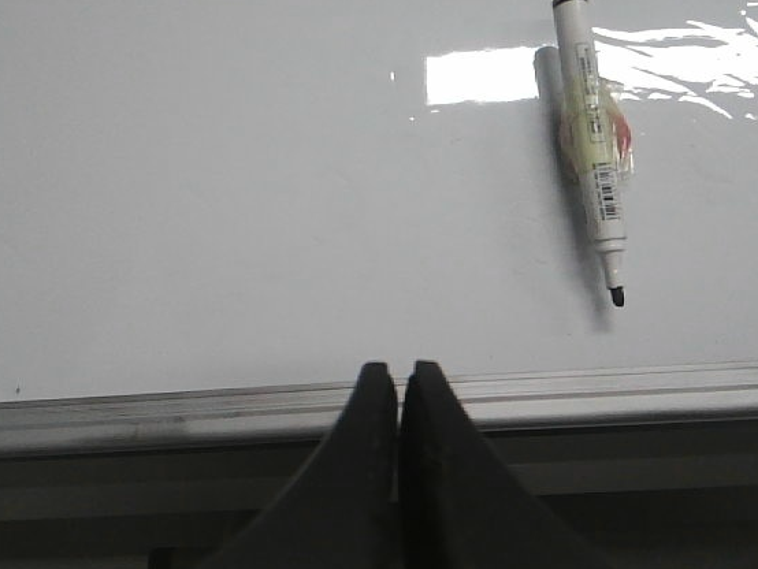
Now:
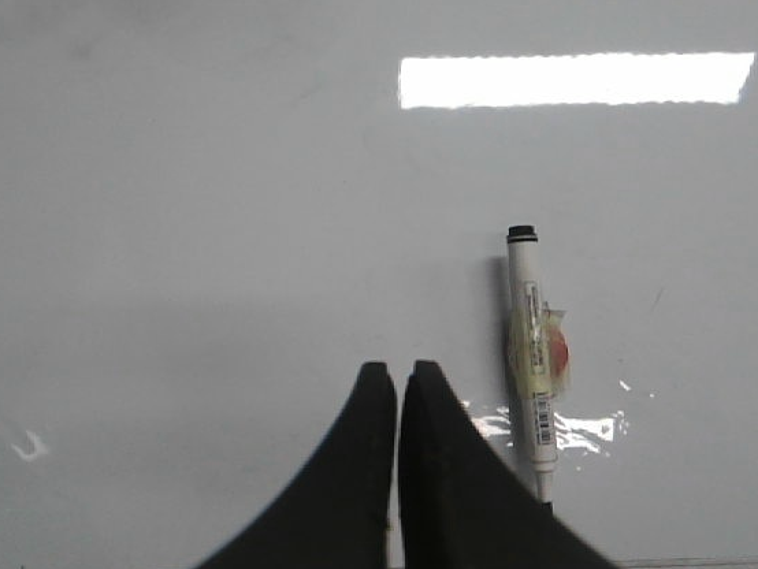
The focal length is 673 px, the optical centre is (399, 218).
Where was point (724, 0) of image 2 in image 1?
out of view
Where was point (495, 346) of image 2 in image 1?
[545, 136]
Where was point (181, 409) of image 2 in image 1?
[193, 212]
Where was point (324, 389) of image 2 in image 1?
[353, 187]
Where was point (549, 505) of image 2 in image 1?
[619, 291]
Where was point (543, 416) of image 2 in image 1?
[607, 188]
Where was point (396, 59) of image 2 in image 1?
out of view
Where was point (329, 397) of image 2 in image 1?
[358, 195]
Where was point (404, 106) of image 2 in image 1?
out of view
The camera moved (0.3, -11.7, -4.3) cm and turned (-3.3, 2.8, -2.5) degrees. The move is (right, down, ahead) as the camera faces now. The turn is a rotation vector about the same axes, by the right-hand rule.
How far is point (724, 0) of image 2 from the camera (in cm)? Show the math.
Same point in image 1: out of view, so can't triangulate
Depth by eye ~ 39.5 cm
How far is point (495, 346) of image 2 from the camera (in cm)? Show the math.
Same point in image 1: (545, 136)
Lens distortion: small
With the camera's turn undone = (545, 136) rotated by (3.3, -2.8, 2.5) degrees = (516, 103)
Shift in y = 103 - 346 = -243 px
Pixels from centre = 103 - 218 = -115 px
Depth = (focal length * move down - pixels from centre * move ahead) / shift = (673 * (-11.7) - (-115) * (-4.3)) / (-243) = (-7874.1 - 494.5) / (-243) = -8368.6 / (-243) = 34.4 cm
